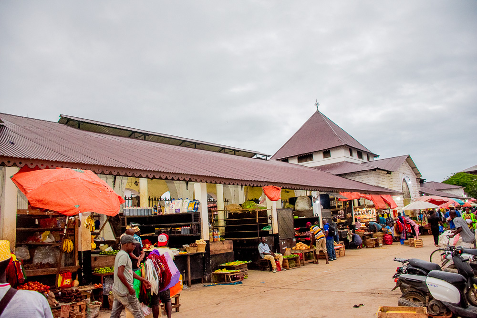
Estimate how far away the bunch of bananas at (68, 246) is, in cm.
804.7
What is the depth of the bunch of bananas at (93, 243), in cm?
898.4
